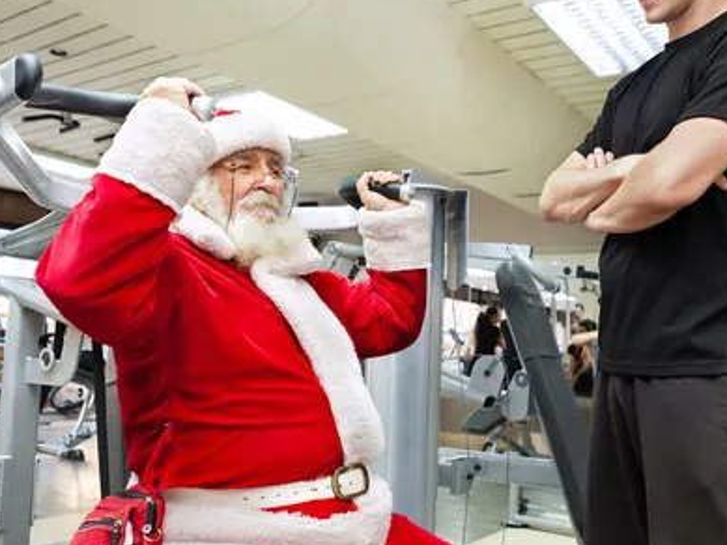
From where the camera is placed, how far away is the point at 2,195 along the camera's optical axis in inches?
372

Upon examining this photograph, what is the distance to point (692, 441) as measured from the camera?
1.22 metres

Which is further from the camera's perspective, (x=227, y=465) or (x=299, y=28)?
(x=299, y=28)

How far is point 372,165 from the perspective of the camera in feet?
24.5

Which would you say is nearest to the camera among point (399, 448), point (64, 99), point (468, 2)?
point (64, 99)

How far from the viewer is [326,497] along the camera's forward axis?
1.23 metres

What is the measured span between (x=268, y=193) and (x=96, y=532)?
2.02 ft

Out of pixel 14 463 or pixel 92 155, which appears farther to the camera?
pixel 92 155

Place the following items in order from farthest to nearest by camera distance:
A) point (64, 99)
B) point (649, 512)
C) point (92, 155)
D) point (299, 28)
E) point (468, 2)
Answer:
point (92, 155)
point (468, 2)
point (299, 28)
point (649, 512)
point (64, 99)

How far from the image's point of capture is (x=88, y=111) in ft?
3.61

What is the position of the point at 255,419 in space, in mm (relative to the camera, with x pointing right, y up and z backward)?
(-167, -226, -1213)

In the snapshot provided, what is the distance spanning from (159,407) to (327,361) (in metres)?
0.28

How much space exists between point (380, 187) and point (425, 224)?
0.12 m

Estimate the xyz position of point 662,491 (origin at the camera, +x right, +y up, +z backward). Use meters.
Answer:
(0.47, -0.34, -1.25)

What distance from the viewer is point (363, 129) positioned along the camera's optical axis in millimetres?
4525

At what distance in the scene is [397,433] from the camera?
6.27 ft

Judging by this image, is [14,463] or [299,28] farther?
[299,28]

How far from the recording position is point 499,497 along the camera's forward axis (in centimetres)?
533

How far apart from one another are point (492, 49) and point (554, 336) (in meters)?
2.64

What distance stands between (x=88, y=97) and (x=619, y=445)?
3.35 feet

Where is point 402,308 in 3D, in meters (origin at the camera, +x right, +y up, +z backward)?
(0.08, -0.07, -1.56)

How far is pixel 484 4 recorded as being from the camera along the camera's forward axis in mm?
4157

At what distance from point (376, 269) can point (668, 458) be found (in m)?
0.63
